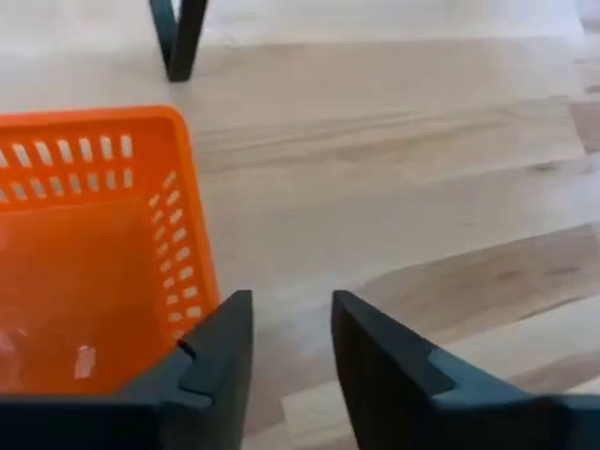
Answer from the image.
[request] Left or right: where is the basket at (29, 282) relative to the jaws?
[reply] left
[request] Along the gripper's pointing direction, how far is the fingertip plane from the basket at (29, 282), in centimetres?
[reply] 5.7 centimetres
